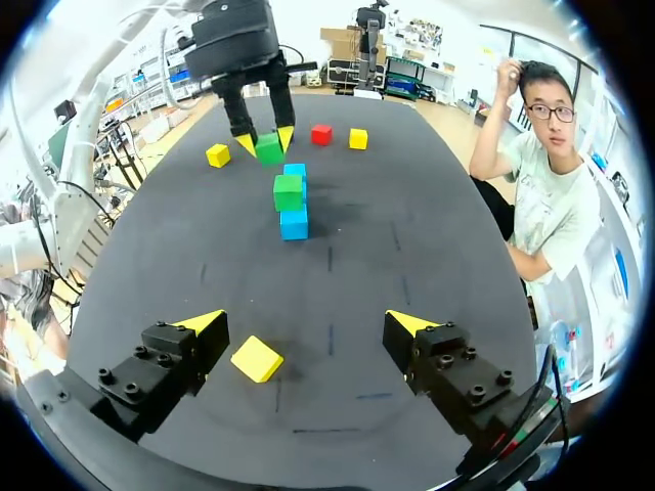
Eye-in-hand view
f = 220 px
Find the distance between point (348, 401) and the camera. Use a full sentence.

Point (348, 401) lies at roughly 0.149 meters from the camera.

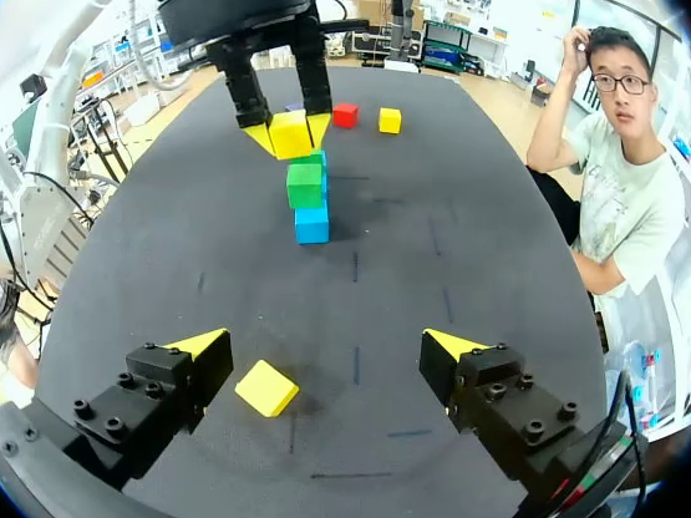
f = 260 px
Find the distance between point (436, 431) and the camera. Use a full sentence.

Point (436, 431) lies at roughly 0.160 meters from the camera.

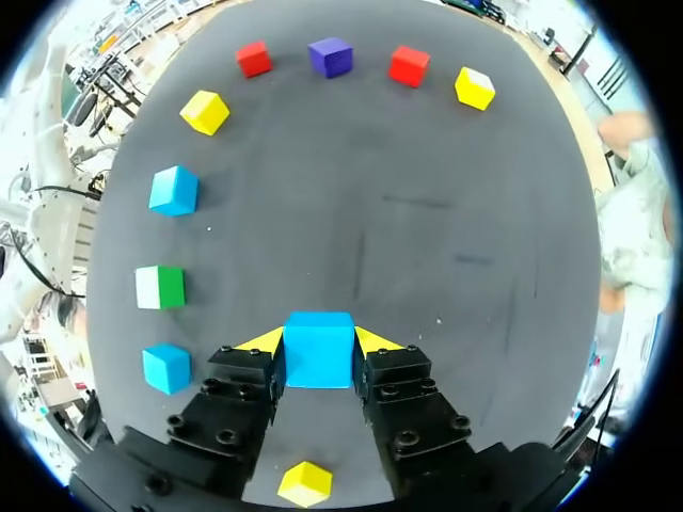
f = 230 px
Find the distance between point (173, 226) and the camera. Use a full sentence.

Point (173, 226) lies at roughly 0.160 meters from the camera.

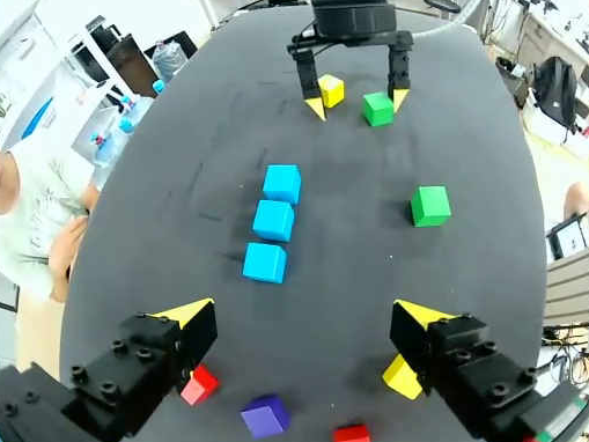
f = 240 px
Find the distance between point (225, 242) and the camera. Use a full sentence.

Point (225, 242) lies at roughly 0.255 meters from the camera.

